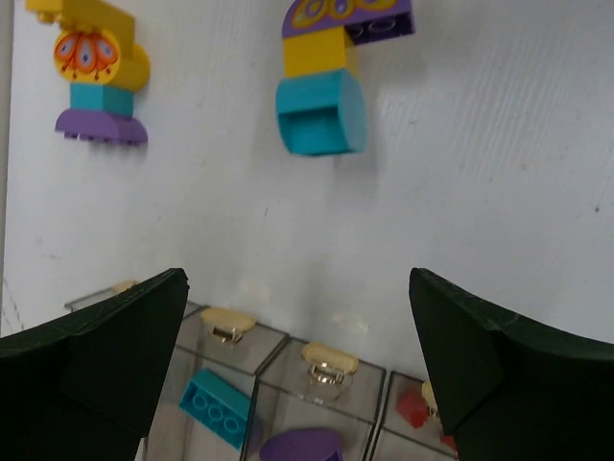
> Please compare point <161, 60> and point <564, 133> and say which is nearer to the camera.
point <564, 133>
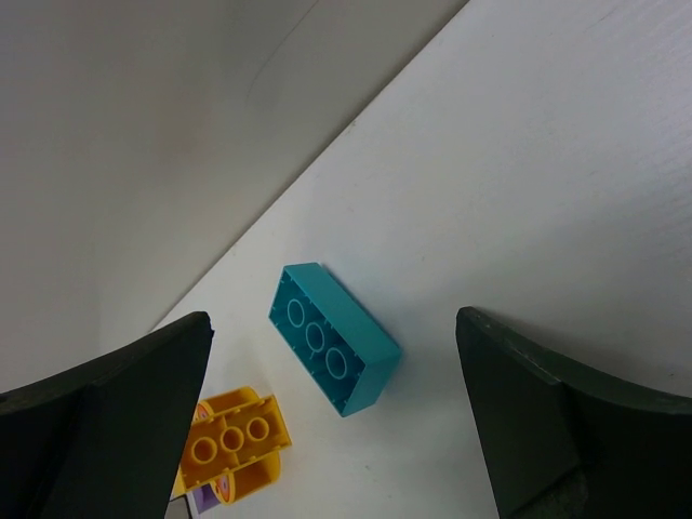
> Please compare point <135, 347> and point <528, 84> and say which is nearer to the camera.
point <135, 347>
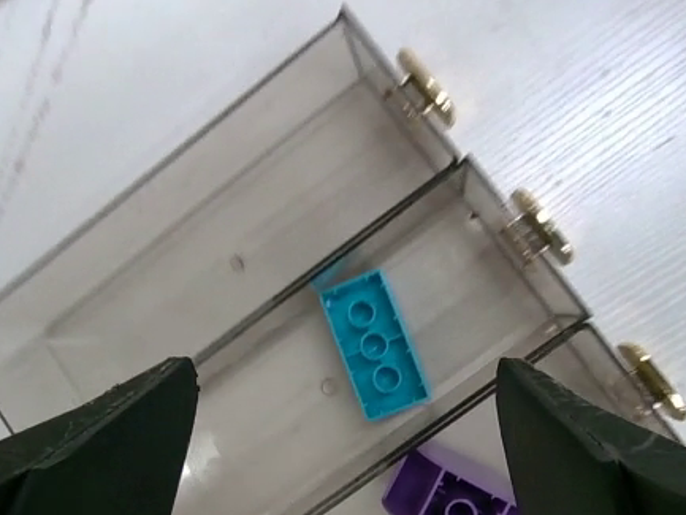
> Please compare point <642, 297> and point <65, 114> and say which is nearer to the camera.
point <642, 297>
